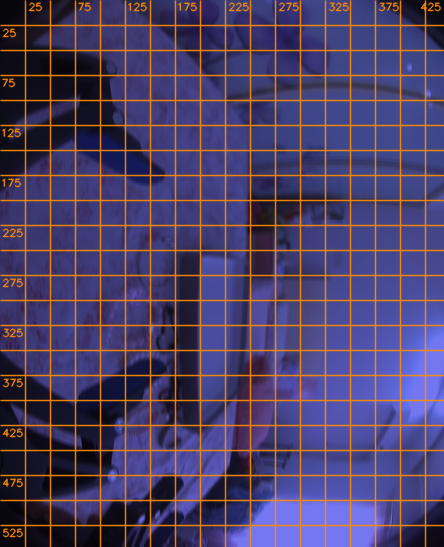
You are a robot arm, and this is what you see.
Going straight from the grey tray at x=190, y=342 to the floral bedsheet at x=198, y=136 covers 350 mm.
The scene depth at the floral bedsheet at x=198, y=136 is 322 mm.
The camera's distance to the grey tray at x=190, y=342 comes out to 298 mm.
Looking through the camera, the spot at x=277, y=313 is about 1865 mm away.
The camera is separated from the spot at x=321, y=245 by 2097 mm.
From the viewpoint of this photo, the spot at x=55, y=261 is 142 mm away.
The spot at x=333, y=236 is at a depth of 2029 mm.
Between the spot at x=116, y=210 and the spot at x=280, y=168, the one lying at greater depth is the spot at x=280, y=168.
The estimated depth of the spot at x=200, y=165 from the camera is 337 mm.
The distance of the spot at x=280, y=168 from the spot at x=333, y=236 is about 1048 mm.
